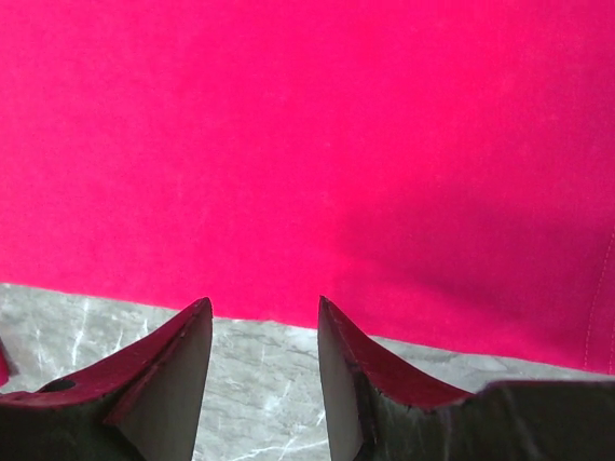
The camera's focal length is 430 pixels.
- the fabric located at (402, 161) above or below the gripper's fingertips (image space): above
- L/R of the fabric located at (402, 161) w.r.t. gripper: right
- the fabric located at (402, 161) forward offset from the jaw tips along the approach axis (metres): 0.04
